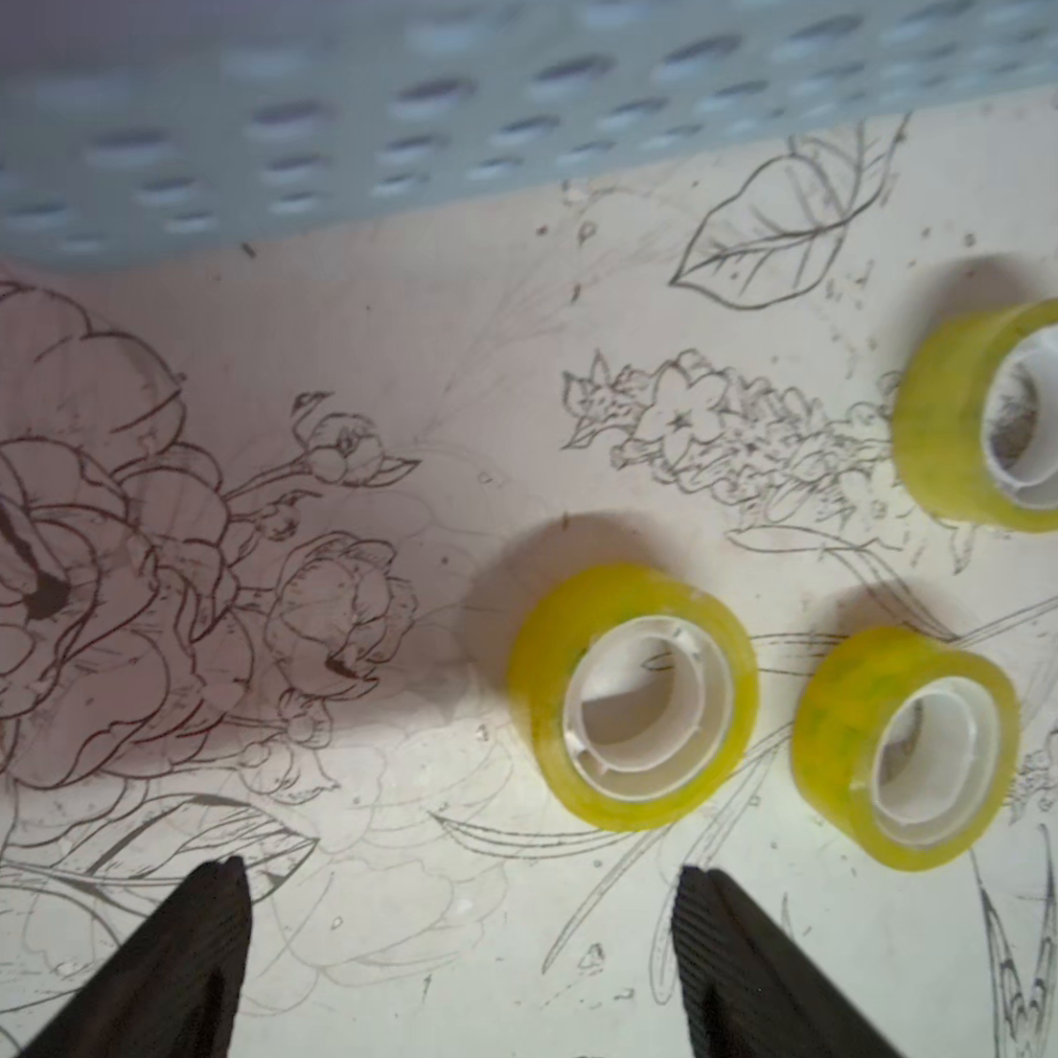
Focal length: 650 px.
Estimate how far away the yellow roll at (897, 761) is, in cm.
13.5
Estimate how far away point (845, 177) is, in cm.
13.2
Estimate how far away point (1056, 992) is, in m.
0.184
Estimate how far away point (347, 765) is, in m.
0.133
